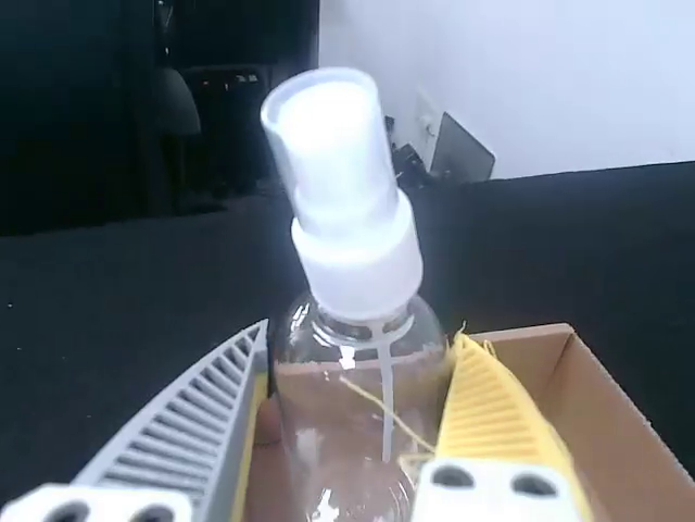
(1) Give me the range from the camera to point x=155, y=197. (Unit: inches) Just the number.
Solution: 24.4
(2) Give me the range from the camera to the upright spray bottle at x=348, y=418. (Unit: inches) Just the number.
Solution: 4.2
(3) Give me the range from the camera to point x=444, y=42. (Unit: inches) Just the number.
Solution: 49.9
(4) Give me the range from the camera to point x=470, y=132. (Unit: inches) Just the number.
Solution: 47.8
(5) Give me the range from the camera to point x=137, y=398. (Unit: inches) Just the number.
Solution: 9.9
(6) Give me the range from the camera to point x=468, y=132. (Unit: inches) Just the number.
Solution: 48.4
